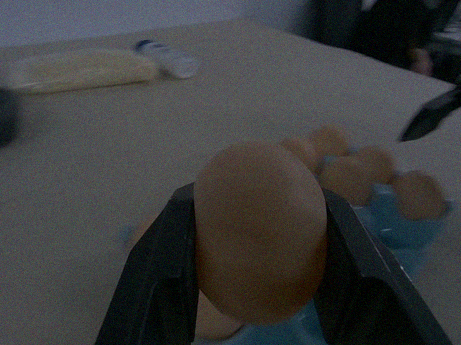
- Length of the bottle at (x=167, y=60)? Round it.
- 11 centimeters
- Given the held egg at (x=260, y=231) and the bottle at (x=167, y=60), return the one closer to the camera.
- The held egg
